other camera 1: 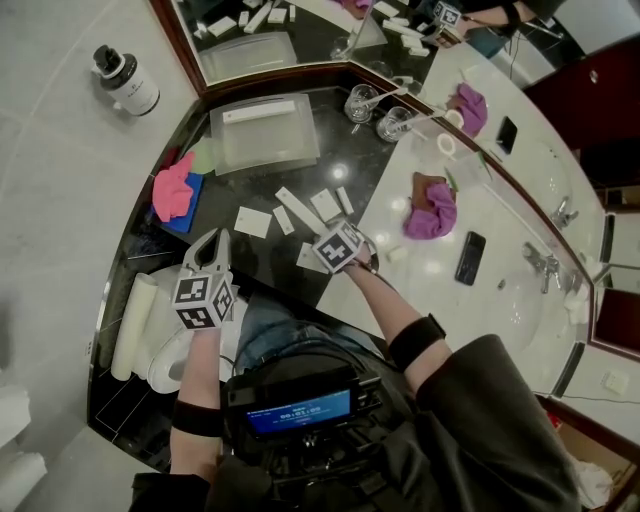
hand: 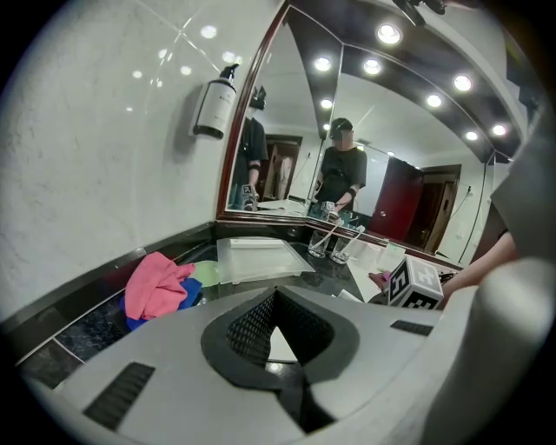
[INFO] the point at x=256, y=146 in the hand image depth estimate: 39.0cm.
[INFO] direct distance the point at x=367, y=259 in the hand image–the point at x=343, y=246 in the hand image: 12.9cm.
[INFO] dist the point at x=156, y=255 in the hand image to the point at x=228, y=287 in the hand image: 17.3cm.
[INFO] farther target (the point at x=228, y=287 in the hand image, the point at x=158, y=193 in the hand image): The point at x=228, y=287 in the hand image.
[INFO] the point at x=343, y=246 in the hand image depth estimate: 53.4cm.
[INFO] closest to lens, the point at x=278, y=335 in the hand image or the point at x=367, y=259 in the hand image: The point at x=278, y=335 in the hand image.
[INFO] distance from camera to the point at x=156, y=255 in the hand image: 19.9cm.
